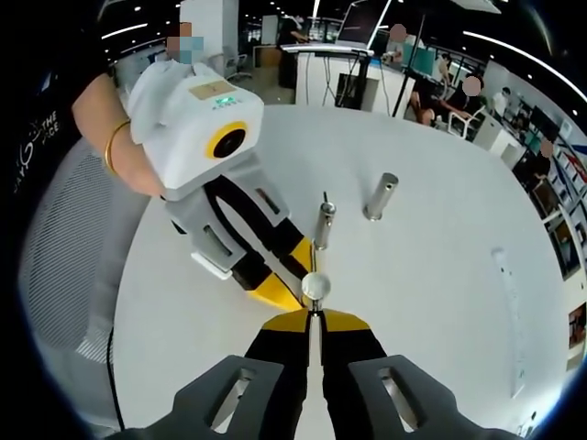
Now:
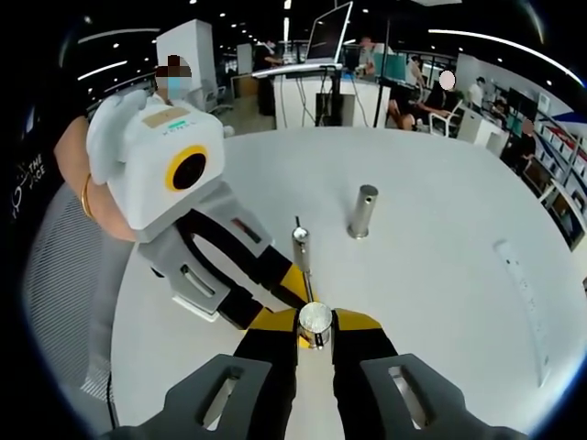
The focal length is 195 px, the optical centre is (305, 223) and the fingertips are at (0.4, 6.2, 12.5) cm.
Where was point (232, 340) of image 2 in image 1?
[241, 301]
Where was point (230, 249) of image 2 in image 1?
[250, 216]
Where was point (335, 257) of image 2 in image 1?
[349, 234]
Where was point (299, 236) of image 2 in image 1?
[327, 210]
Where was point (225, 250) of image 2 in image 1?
[245, 216]
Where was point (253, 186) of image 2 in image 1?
[277, 158]
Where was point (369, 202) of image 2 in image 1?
[389, 189]
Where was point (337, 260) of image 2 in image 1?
[350, 237]
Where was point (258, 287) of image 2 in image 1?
[269, 254]
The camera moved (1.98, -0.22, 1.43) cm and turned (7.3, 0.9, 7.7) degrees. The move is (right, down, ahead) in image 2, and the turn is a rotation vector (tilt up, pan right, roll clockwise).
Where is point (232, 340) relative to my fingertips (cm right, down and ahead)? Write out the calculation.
Same point in image 1: (241, 301)
Lens distortion: too large to triangulate
Depth ≈ 14.5 cm
Right of the camera ≈ -6.7 cm
Down from the camera ≈ 10.7 cm
Offset = (right, down, depth) - fingertips = (-6.7, 10.7, 14.5) - (0.4, 6.2, 12.5) = (-7.1, 4.5, 2.0) cm
Between the fingers? no
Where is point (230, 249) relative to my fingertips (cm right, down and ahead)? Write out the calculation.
Same point in image 1: (250, 216)
Lens distortion: too large to triangulate
Depth ≈ 13.4 cm
Right of the camera ≈ -5.5 cm
Down from the camera ≈ 1.9 cm
Offset = (right, down, depth) - fingertips = (-5.5, 1.9, 13.4) - (0.4, 6.2, 12.5) = (-5.9, -4.3, 0.9) cm
Between the fingers? no
